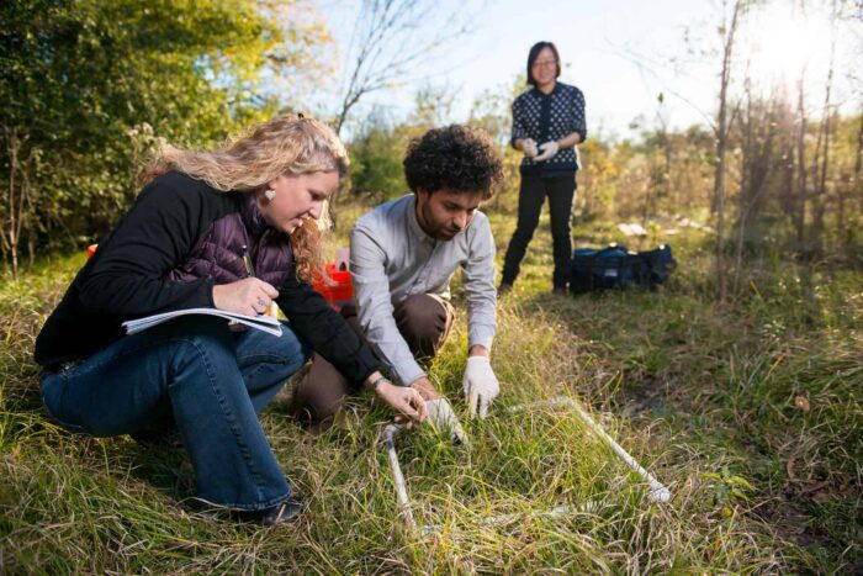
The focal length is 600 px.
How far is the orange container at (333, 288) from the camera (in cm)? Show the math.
Edges: (324, 271), (353, 300)
Actual size ≈ 20.3 cm
Size in the image = √((353 − 324)² + (300 − 271)²) = 41 px
Depth = focal length × actual size / size in the image = 600 × 20.3 / 41 = 297.1 cm
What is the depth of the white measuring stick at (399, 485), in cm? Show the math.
Edges: (392, 423), (410, 530)
Actual size ≈ 30.6 cm
Size in the image = √((410 − 392)² + (530 − 423)²) = 109 px
Depth = focal length × actual size / size in the image = 600 × 30.6 / 109 = 168.4 cm
